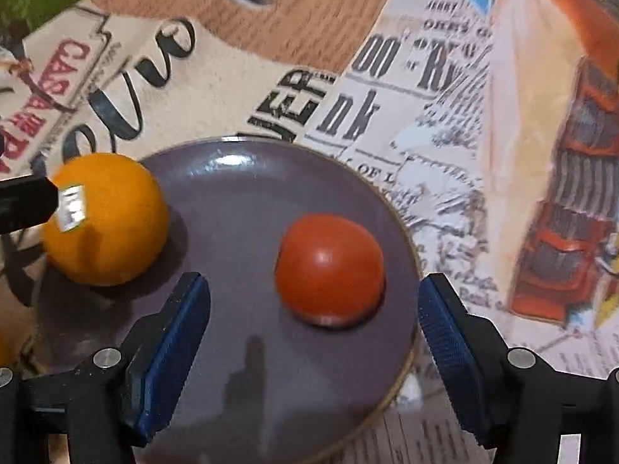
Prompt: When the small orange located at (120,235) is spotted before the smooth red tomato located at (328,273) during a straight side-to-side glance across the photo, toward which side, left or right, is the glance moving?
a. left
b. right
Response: b

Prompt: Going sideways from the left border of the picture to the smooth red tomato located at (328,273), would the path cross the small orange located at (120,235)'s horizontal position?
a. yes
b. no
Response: a

